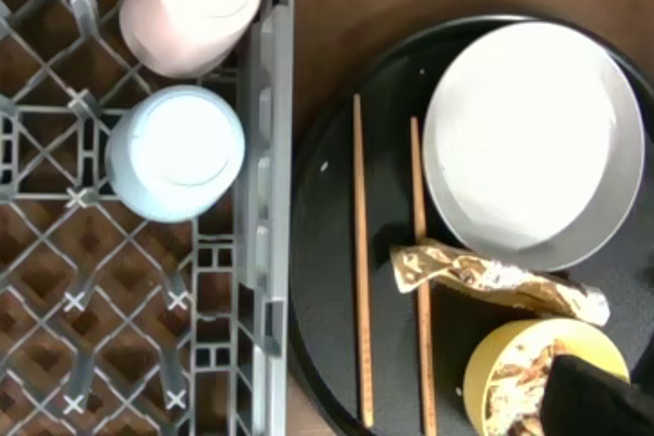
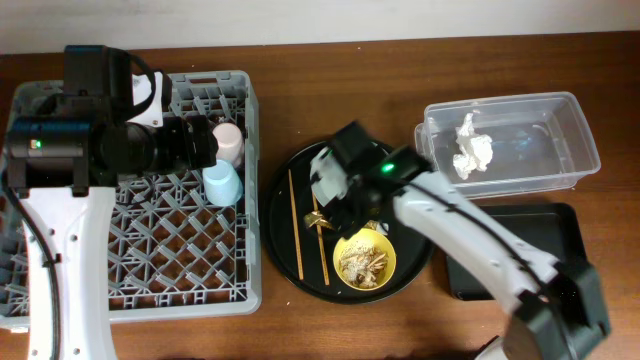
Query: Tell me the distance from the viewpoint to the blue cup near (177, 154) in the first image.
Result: Estimated at 0.280 m.
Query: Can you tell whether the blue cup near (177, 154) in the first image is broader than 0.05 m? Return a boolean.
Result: True
